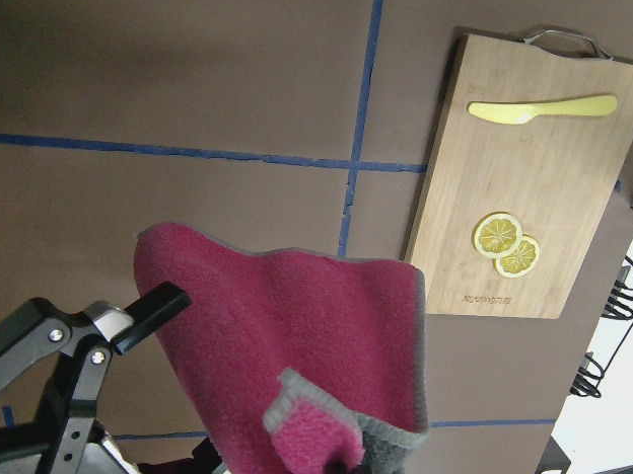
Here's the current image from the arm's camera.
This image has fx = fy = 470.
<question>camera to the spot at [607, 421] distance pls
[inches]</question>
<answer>Its depth is about 37.2 inches.</answer>
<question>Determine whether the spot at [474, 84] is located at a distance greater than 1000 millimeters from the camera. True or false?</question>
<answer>False.</answer>
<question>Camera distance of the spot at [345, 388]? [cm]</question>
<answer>Depth: 21.7 centimeters.</answer>
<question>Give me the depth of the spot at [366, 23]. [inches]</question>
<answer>The spot at [366, 23] sits about 18.4 inches away.</answer>
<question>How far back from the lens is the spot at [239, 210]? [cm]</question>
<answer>About 52.3 centimeters from the camera.</answer>
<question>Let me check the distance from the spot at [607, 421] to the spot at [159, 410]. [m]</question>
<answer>Best guess: 0.871 meters.</answer>
